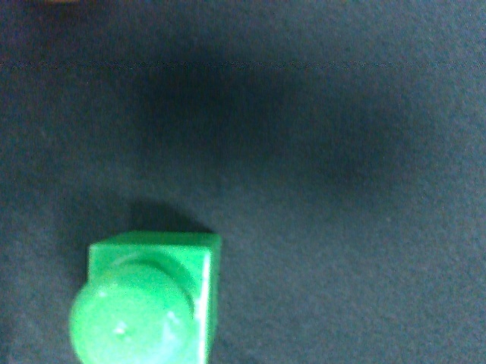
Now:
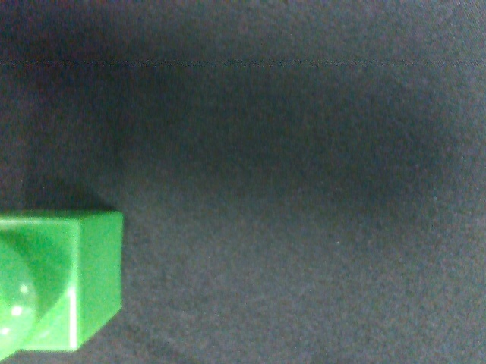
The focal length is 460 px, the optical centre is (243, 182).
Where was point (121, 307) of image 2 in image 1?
[217, 322]
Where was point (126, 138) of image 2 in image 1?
[225, 167]
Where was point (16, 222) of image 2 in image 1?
[155, 248]
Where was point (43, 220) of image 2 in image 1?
[179, 247]
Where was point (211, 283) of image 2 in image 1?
[301, 304]
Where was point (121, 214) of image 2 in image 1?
[219, 236]
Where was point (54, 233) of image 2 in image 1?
[188, 258]
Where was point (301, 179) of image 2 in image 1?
[388, 208]
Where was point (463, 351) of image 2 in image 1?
out of view
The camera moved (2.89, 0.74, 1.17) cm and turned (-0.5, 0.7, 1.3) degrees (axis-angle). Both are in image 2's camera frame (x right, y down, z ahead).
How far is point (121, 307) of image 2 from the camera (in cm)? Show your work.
In image 1: (217, 322)
Lens distortion: small
With the camera's turn undone = (217, 322) rotated by (0.5, -0.7, -1.3) degrees = (215, 318)
Disparity in x = 215 - 121 = 94 px
Pixels from centre = 215 - 243 = -28 px
Depth = (focal length · move right - pixels from centre · move ahead) / disparity = (460 · 2.89 - (-28) · 1.17) / 94 = (1329.4 - (-32.76)) / 94 = 1362.16 / 94 = 14.5 cm
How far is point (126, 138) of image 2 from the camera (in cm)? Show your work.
In image 1: (225, 167)
Lens distortion: small
With the camera's turn undone = (225, 167) rotated by (0.5, -0.7, -1.3) degrees = (219, 163)
Disparity in x = 219 - 126 = 93 px
Pixels from centre = 219 - 243 = -24 px
Depth = (focal length · move right - pixels from centre · move ahead) / disparity = (460 · 2.89 - (-24) · 1.17) / 93 = (1329.4 - (-28.08)) / 93 = 1357.48 / 93 = 14.6 cm
